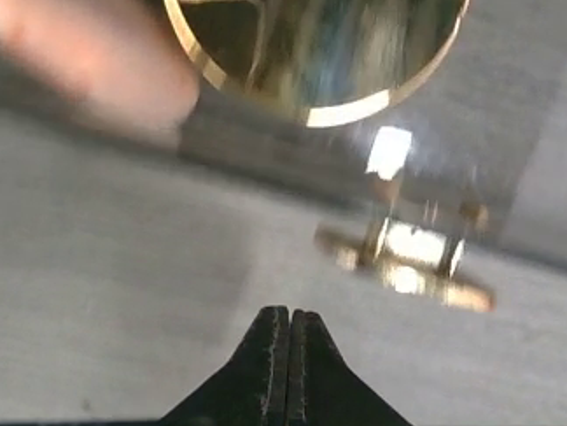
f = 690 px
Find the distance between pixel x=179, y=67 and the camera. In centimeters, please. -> The depth is 12 centimeters.
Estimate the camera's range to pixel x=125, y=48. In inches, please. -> It's about 5 inches away.
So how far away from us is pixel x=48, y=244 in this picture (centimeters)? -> Its depth is about 17 centimeters.
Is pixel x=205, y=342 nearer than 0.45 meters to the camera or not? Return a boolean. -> True
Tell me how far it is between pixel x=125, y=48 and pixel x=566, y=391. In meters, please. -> Roughly 0.16 meters in a straight line.
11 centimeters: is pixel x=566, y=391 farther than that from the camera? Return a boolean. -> True
